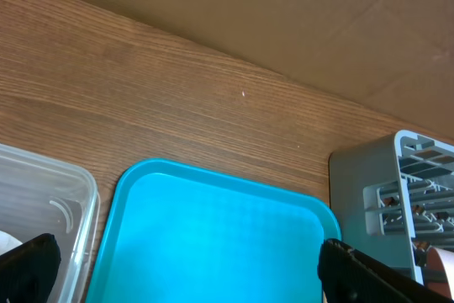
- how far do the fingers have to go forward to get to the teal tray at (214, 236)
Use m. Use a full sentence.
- Projected onto the approach axis, the distance from the fingertips to the teal tray at (214, 236) comes to 0.183 m.
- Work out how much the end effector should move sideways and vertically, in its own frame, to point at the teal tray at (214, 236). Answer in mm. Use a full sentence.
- The alignment correction needed for the teal tray at (214, 236) in the gripper frame is 31 mm right and 165 mm down.
